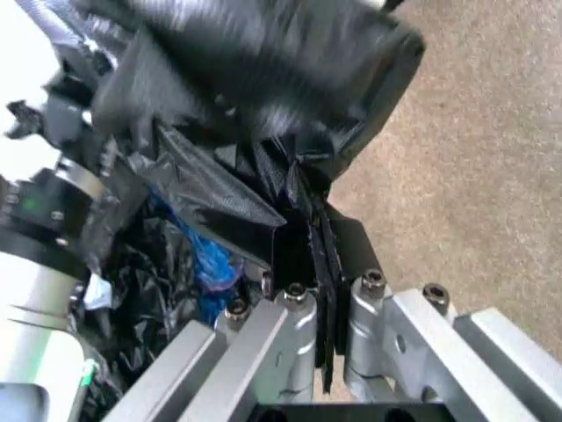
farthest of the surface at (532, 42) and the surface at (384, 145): The surface at (384, 145)
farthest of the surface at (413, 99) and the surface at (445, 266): The surface at (413, 99)
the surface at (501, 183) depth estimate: 40.9 cm
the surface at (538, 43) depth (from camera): 39.5 cm
